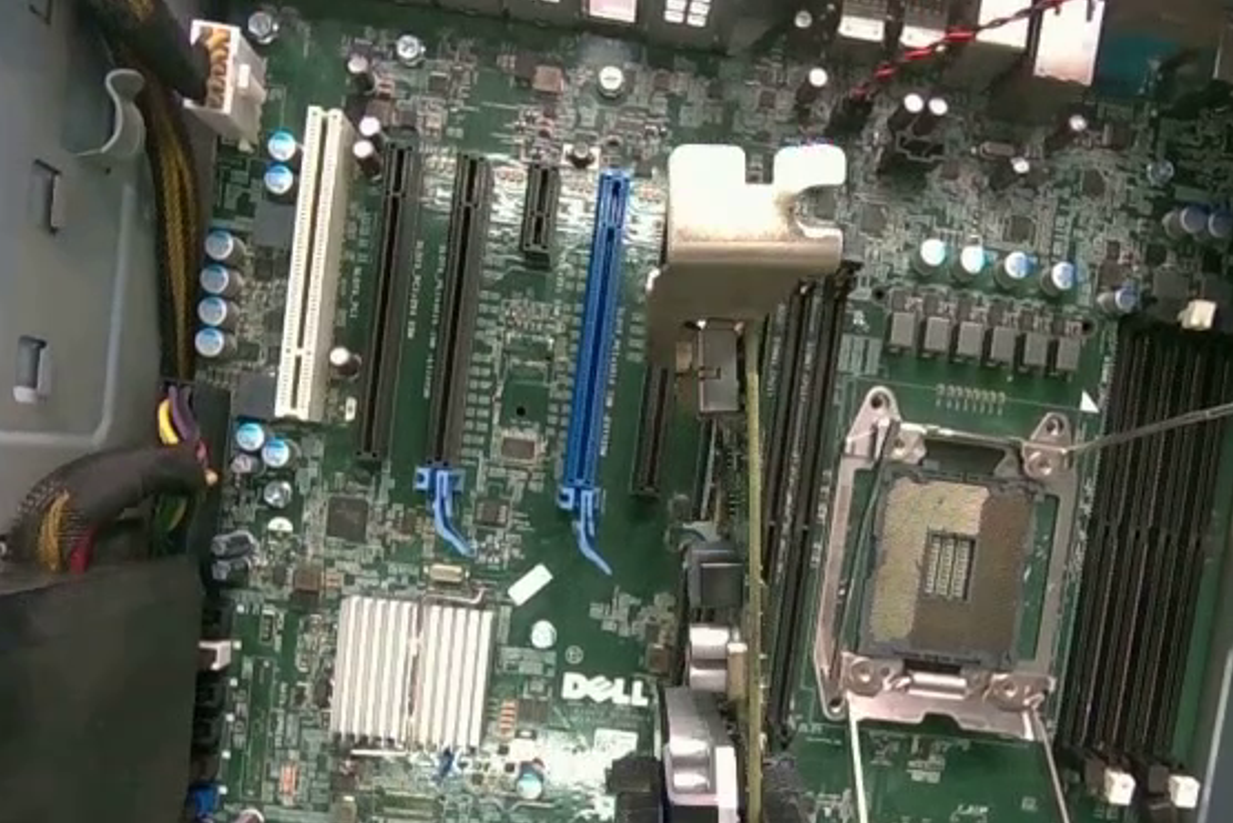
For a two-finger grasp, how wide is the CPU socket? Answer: 0.075 metres
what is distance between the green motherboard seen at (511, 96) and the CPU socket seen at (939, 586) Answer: 0.195 metres
